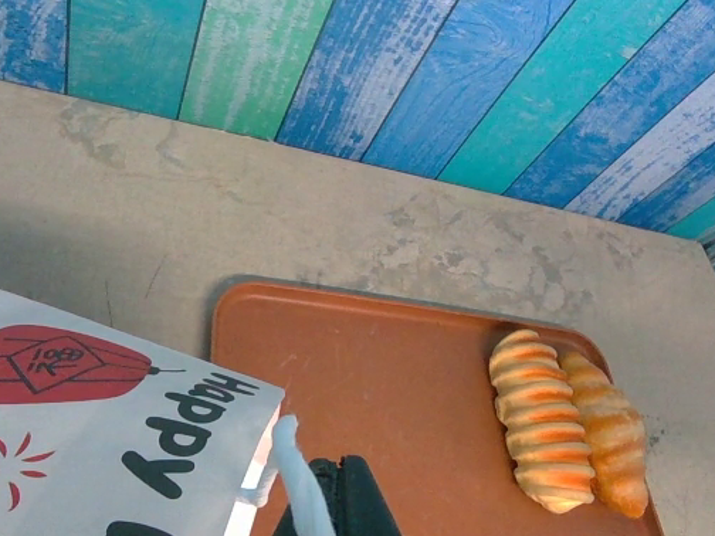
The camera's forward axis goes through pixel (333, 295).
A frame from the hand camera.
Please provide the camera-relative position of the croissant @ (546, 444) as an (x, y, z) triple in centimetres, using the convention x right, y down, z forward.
(16.3, 11.4, 42.0)

